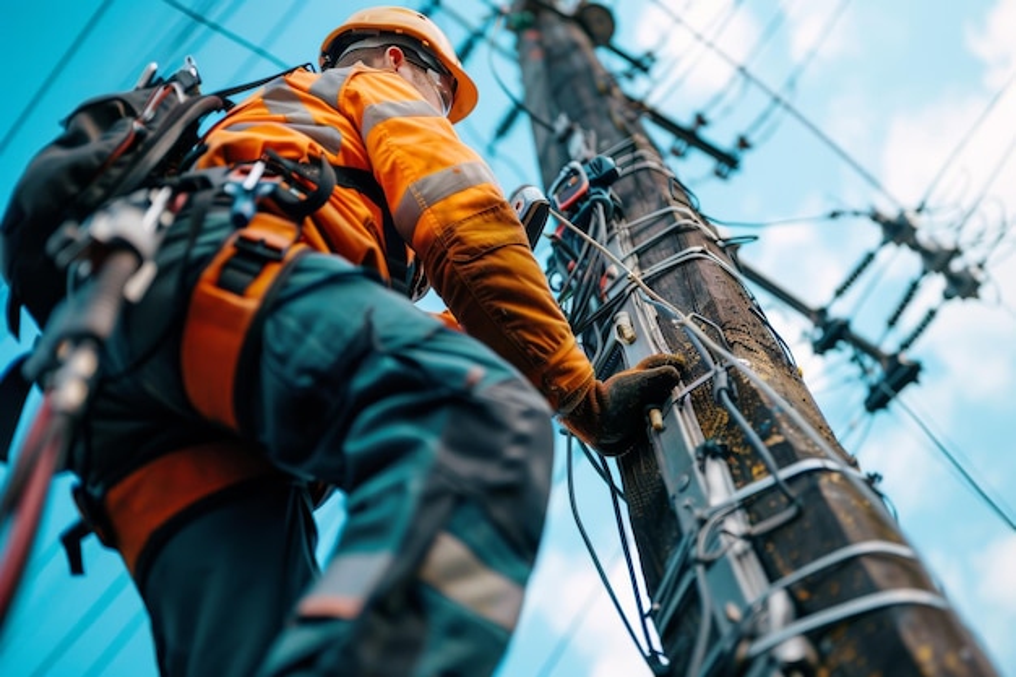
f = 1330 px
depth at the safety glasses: 221 cm
